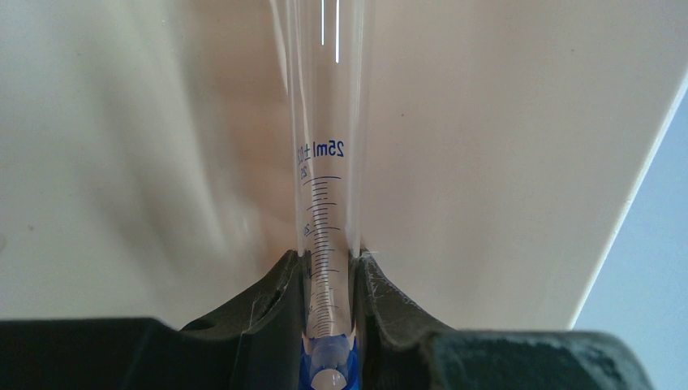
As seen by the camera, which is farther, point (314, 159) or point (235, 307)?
point (314, 159)

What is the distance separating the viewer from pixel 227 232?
0.159 metres

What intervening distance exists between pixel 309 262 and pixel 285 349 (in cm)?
5.2

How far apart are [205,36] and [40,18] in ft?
0.138

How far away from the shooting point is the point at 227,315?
78 millimetres

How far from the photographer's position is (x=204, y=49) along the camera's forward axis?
4.64 inches

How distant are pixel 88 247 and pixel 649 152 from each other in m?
0.288

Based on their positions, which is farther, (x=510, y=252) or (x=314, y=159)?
(x=510, y=252)

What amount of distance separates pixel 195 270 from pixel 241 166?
0.176ft

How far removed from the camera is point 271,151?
0.446 feet

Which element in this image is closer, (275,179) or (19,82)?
(19,82)

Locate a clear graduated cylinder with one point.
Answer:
(324,203)

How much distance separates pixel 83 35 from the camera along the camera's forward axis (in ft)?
0.336

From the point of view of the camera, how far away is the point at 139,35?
0.113 metres

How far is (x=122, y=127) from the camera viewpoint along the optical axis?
11.8 cm

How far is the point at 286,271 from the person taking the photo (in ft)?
0.365

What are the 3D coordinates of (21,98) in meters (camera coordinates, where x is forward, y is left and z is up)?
(0.096, 0.091, 0.028)

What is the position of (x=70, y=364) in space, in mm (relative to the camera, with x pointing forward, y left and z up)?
(30, 24, -15)
